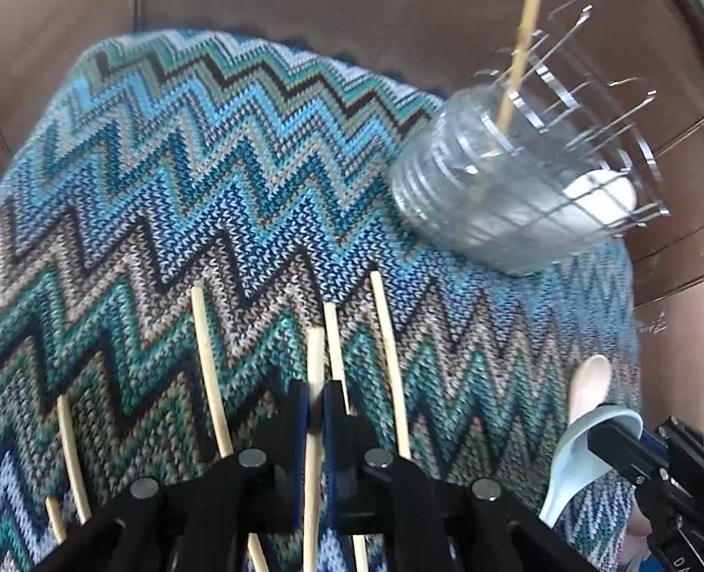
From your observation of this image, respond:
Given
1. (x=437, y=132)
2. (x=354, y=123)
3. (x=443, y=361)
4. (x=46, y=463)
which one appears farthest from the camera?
(x=354, y=123)

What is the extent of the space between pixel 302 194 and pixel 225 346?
98mm

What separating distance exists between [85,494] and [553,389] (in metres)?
0.313

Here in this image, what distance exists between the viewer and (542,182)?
15.2 centimetres

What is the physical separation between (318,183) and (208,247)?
0.078 meters

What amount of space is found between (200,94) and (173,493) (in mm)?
231

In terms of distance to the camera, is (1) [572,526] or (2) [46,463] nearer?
(2) [46,463]

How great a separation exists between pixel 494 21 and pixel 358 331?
27.4cm

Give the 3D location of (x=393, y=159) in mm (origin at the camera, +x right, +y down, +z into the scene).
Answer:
(31, -91, 239)

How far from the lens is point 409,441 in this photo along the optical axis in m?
0.177

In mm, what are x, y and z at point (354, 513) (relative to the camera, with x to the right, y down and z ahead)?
(2, 50, 66)

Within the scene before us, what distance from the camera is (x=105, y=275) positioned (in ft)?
0.458

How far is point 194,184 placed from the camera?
0.174 meters

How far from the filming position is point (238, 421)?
147mm

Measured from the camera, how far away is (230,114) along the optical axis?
0.650 feet

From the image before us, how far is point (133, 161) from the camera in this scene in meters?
0.161

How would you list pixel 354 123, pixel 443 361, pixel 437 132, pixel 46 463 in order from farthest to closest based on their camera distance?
pixel 354 123 > pixel 443 361 > pixel 437 132 > pixel 46 463

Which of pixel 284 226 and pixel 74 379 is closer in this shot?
pixel 74 379

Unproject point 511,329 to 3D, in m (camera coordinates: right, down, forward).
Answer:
(0.116, 0.030, 0.233)

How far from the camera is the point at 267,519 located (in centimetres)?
6.2

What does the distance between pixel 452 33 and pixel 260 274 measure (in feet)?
0.841

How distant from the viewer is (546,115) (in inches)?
5.11

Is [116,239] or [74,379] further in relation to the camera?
[116,239]
